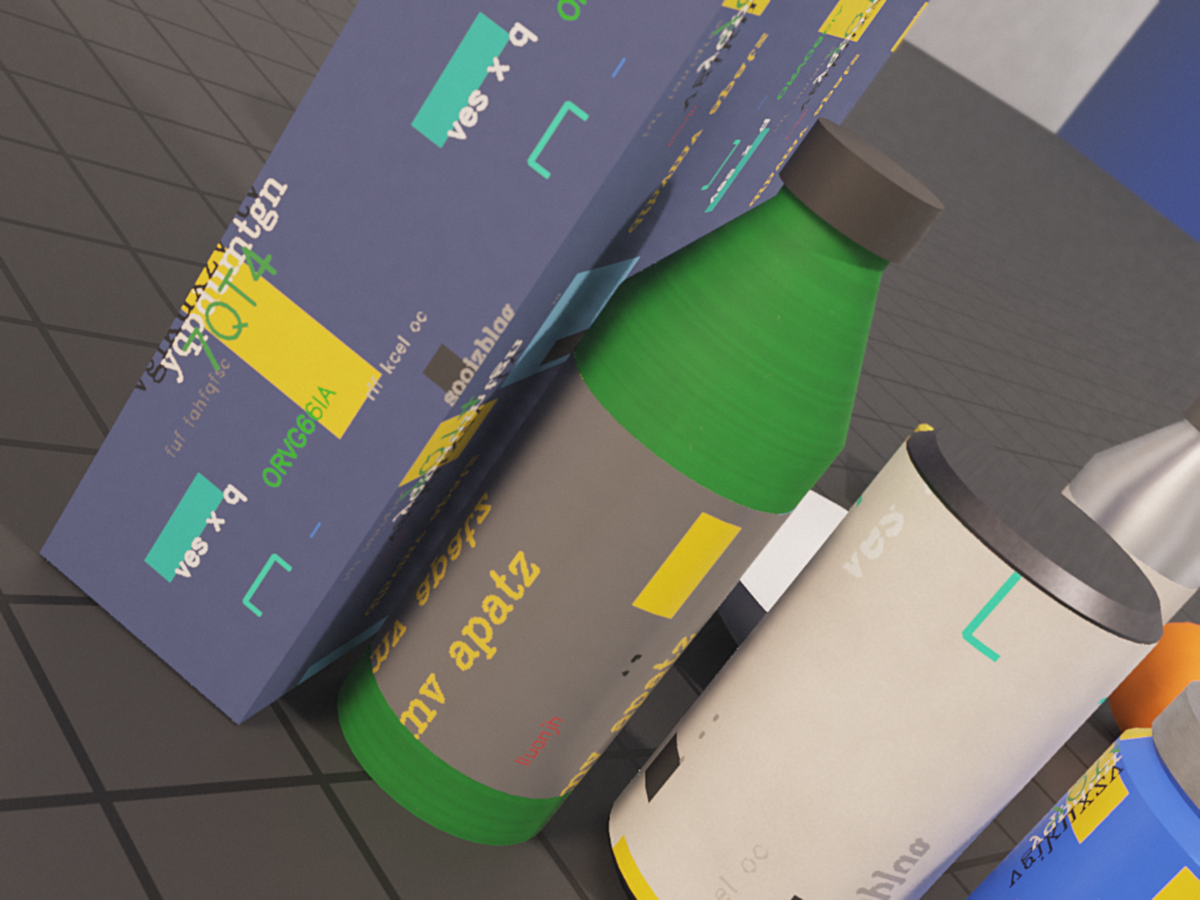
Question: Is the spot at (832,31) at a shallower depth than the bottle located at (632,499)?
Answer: Nope.

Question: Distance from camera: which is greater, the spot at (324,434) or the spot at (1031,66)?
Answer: The spot at (1031,66).

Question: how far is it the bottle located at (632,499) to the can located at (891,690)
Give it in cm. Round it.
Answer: 7 cm.

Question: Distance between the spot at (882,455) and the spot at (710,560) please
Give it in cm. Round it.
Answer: 49 cm.

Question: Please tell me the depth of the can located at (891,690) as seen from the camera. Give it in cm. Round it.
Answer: 32 cm.

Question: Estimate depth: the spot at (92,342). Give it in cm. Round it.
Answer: 42 cm.

